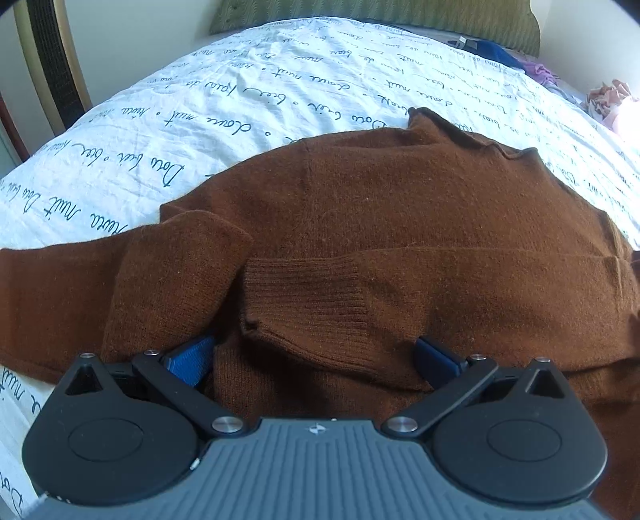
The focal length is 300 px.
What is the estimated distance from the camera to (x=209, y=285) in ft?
0.433

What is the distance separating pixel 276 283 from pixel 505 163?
256 millimetres

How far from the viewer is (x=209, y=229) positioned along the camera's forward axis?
0.468ft

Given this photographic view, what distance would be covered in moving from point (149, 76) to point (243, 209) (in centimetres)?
39.6

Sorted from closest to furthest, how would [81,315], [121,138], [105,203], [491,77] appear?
1. [81,315]
2. [105,203]
3. [121,138]
4. [491,77]

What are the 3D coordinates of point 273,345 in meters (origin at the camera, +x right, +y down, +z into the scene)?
(-0.019, 0.034, 0.128)

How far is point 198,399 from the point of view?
2.73 inches

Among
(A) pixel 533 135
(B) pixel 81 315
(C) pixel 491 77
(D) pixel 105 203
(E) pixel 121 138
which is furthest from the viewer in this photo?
(C) pixel 491 77

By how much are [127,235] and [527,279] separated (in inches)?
10.38

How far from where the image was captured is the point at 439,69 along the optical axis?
0.392 m

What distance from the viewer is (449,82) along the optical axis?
14.35 inches

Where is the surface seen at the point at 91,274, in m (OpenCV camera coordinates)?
(-0.139, 0.004, 0.147)

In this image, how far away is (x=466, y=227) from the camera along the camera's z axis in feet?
0.614

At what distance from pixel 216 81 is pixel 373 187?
0.234 m

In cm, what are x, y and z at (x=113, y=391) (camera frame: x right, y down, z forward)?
(-5.4, 3.3, 6.2)

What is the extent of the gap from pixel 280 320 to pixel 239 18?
0.967 metres

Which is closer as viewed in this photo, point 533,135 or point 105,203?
point 105,203

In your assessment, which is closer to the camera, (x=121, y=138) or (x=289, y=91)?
(x=121, y=138)

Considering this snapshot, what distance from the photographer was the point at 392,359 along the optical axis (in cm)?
13.6

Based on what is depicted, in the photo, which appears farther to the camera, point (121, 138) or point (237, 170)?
point (121, 138)

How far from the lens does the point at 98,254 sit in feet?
0.507

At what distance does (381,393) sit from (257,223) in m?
0.117

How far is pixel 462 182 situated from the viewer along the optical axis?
21.4cm
